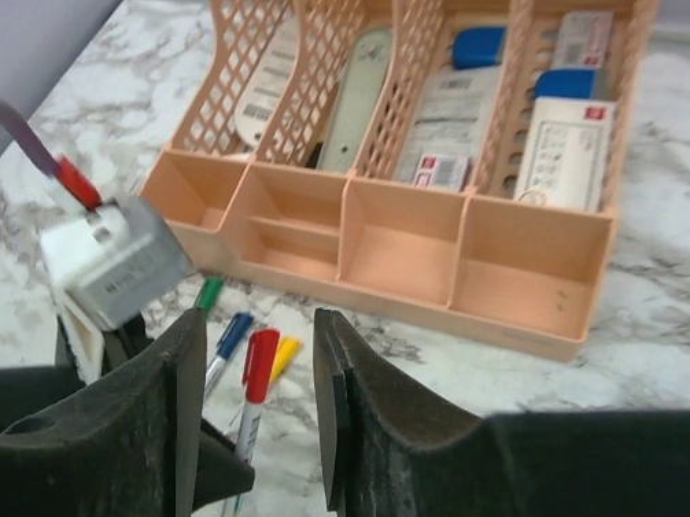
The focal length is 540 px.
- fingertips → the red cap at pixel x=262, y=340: 0.123 meters.
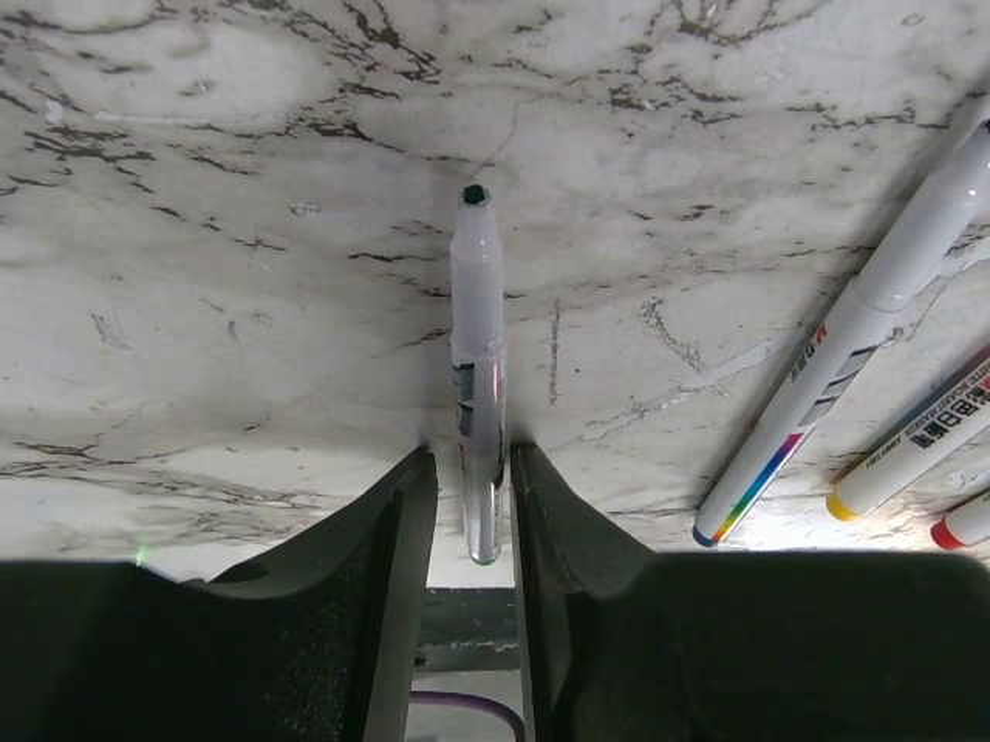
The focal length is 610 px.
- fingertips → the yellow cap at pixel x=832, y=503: 0.100 meters.
